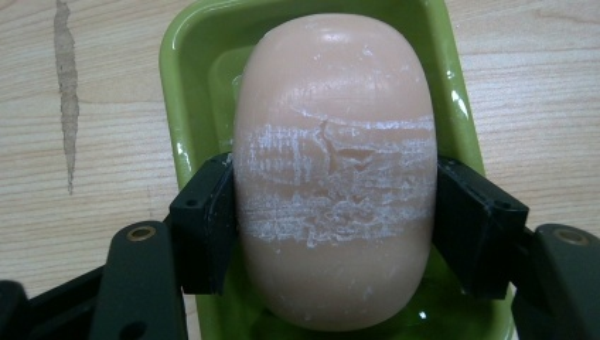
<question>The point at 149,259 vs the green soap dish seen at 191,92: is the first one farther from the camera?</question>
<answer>No.</answer>
